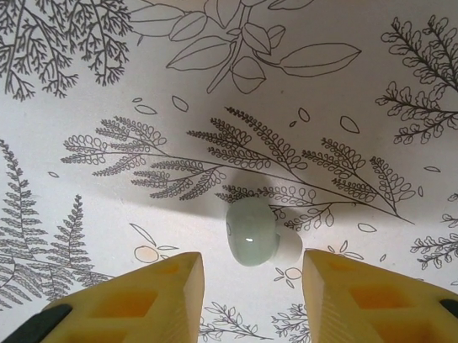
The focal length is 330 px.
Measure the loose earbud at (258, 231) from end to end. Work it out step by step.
Physical span ≈ 2.2 cm
Edge pixels: (227, 233), (292, 230)
Span in pixels = sqrt((292 - 227)^2 + (233 - 230)^2) = 65 px
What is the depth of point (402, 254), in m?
0.110
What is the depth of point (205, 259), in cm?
11.5
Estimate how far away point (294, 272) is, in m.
0.115
